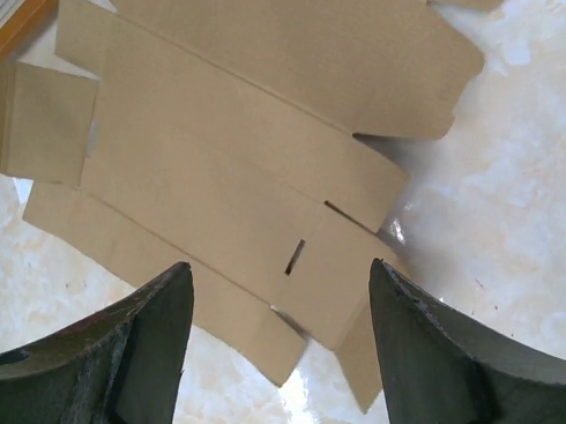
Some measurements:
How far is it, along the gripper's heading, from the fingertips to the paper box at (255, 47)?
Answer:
The gripper's remaining advance to be level with the paper box is 174 mm.
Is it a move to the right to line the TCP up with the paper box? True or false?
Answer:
false
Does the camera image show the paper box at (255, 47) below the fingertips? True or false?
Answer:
False.
